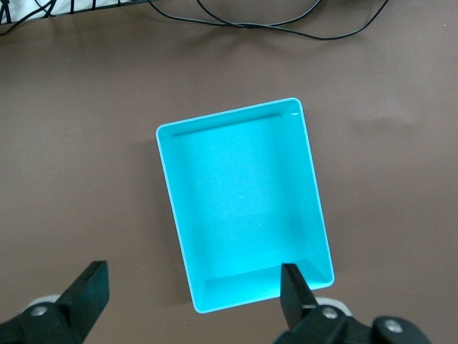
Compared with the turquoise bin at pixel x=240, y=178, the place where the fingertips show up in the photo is lower.
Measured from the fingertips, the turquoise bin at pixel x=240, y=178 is 42.2 centimetres away.
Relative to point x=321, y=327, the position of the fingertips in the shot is higher.
